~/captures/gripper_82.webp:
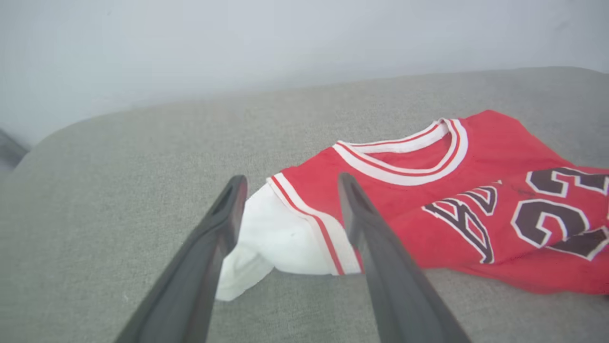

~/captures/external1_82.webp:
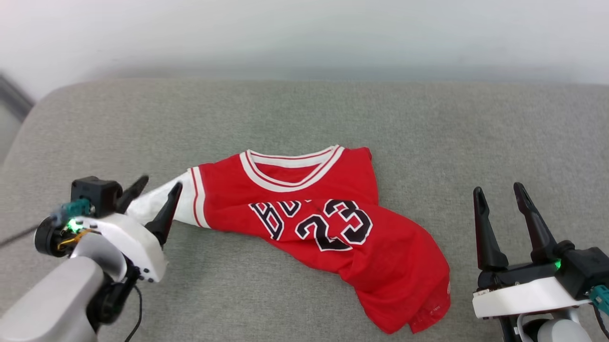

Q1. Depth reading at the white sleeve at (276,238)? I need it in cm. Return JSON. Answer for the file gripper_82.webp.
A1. {"estimate_cm": 15.5}

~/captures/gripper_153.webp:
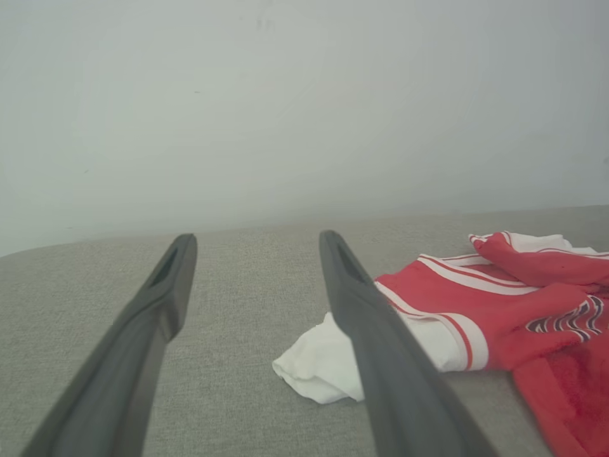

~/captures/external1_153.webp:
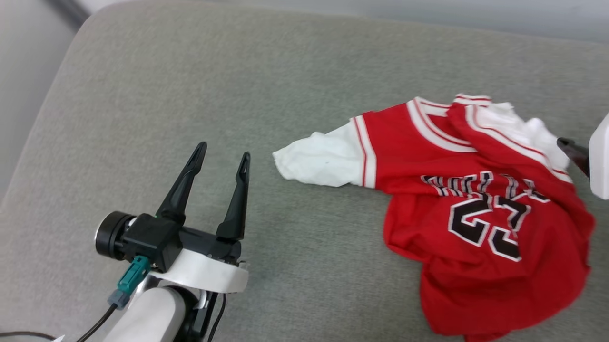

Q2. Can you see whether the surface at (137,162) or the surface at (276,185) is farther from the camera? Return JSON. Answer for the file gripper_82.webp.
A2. {"estimate": "surface at (137,162)"}

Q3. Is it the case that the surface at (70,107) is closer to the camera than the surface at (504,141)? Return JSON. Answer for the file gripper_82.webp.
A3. {"estimate": false}

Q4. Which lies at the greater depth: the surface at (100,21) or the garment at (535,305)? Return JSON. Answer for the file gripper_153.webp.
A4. {"estimate": "surface at (100,21)"}

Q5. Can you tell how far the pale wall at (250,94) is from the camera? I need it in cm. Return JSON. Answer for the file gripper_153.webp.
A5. {"estimate_cm": 48.3}

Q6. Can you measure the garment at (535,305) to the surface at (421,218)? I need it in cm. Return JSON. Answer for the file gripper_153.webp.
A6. {"estimate_cm": 22.1}

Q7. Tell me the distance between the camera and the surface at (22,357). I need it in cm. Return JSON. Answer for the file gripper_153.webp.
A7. {"estimate_cm": 22.8}

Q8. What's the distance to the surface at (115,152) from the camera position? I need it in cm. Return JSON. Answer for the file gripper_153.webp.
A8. {"estimate_cm": 48.3}

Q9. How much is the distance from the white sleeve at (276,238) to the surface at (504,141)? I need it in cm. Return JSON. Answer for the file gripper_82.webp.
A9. {"estimate_cm": 25.0}

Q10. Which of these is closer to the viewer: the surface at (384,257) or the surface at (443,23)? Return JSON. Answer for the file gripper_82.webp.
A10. {"estimate": "surface at (384,257)"}

